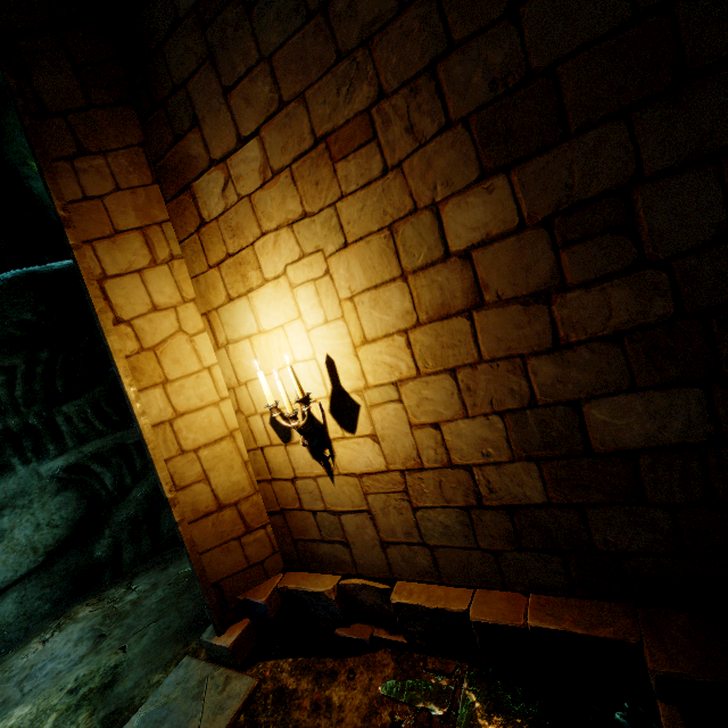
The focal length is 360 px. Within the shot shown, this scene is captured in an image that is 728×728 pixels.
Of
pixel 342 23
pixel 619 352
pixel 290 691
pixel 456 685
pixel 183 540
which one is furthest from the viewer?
pixel 183 540

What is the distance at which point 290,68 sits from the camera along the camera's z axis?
2.39m

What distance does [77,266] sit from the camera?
304 cm

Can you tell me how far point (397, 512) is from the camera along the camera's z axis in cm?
287

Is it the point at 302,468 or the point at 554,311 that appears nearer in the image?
the point at 554,311

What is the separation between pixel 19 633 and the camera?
5.21 meters

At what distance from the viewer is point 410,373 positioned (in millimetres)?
2514

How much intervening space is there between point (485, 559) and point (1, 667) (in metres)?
6.31

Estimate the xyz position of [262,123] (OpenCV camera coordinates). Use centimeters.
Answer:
(-72, -170, 258)

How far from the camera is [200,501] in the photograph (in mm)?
3463

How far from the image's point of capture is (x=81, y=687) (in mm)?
3844

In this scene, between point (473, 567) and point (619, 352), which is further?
point (473, 567)

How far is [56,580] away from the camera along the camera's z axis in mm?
5695

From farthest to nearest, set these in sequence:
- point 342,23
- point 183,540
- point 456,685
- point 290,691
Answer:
point 183,540 > point 290,691 > point 456,685 > point 342,23

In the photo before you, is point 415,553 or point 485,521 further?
point 415,553

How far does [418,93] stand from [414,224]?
696mm

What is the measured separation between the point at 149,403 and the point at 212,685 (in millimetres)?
2607

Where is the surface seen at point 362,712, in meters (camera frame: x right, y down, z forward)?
(-0.01, 2.58, 2.69)

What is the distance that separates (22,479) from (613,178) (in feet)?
27.2

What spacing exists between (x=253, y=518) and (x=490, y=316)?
296 centimetres

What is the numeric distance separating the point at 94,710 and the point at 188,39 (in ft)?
19.5

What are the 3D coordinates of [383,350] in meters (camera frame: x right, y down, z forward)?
(0.14, -0.09, 2.57)

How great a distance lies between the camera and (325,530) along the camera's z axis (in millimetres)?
3312
